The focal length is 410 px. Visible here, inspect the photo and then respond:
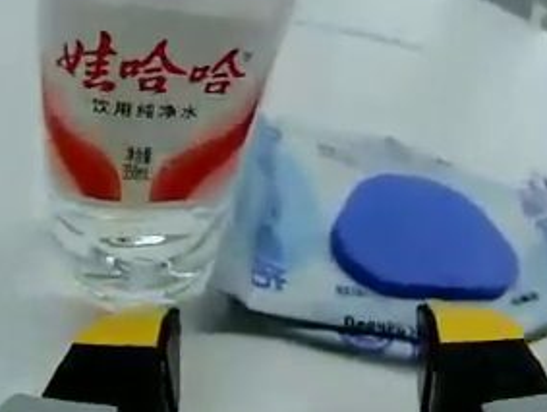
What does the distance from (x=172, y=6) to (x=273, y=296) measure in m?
0.111

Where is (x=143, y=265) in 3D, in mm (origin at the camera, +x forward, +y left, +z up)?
(114, 37, -18)

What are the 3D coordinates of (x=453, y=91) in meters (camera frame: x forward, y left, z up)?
(0.370, -0.180, 0.109)

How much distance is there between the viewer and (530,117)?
40.2 cm

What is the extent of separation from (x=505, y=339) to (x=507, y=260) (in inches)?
5.39

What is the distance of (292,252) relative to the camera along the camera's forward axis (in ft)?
0.550

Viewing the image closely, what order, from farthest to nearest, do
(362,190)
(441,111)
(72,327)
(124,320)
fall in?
(441,111)
(362,190)
(72,327)
(124,320)

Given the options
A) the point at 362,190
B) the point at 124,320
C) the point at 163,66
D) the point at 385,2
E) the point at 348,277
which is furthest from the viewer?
the point at 385,2

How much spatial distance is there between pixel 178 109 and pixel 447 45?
1.698ft

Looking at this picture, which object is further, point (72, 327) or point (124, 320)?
point (72, 327)

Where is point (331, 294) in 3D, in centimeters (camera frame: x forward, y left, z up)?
(15.8, -2.2, -3.5)

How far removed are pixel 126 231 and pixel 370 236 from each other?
116mm

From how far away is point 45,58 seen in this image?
6.3cm

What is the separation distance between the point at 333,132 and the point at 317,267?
88 mm

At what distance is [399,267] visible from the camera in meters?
0.175

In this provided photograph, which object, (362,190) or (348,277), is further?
(362,190)

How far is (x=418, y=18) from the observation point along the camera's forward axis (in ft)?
1.755

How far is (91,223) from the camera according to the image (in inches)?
3.73

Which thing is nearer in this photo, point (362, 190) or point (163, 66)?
point (163, 66)

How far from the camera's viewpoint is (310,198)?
0.622 ft

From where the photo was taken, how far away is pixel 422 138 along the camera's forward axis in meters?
0.285

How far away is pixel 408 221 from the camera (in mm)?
197

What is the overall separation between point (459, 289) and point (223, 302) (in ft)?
0.353
